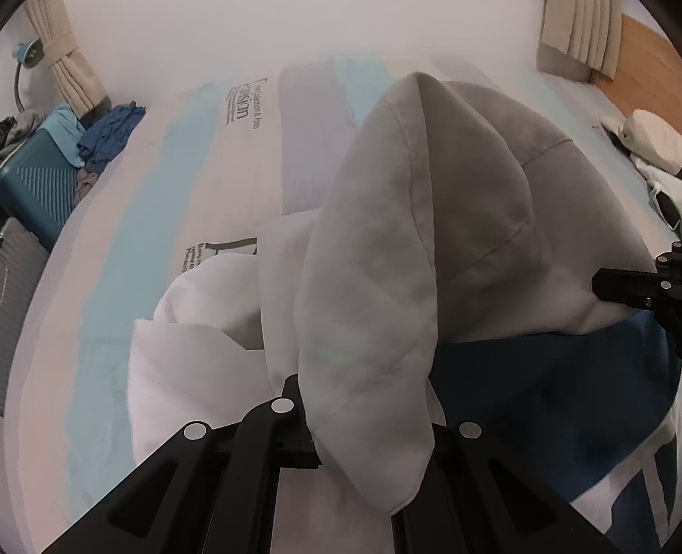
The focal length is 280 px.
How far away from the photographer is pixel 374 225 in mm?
61

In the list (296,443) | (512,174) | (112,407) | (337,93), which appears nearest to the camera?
(296,443)

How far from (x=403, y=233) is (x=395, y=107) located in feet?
0.118

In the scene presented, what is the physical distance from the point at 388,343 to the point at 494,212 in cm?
7.3

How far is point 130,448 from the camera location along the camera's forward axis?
16.2 centimetres

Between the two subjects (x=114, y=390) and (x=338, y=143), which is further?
(x=338, y=143)

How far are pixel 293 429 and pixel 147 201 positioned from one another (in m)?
0.476

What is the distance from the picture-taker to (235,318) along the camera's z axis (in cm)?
18.7

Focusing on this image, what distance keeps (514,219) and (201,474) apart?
134mm

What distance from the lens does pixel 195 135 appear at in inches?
19.21

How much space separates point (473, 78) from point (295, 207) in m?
0.720

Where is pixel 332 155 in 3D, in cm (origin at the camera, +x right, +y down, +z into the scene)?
(-1.2, -17.5, 37.2)

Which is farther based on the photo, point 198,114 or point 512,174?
point 198,114

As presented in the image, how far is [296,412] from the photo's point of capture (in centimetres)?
6.9

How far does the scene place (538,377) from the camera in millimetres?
111

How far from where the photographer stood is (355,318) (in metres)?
0.060

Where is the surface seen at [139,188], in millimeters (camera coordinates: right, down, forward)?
(-385, -175, 409)

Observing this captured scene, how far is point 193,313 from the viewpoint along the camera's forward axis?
0.624 feet

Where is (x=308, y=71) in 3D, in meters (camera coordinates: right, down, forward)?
(-0.085, -0.566, 0.606)

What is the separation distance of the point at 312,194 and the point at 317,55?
27.82 inches

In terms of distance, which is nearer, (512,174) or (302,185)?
(512,174)

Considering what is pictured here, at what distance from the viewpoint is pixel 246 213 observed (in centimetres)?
32.3

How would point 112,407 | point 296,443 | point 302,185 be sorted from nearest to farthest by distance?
point 296,443
point 112,407
point 302,185
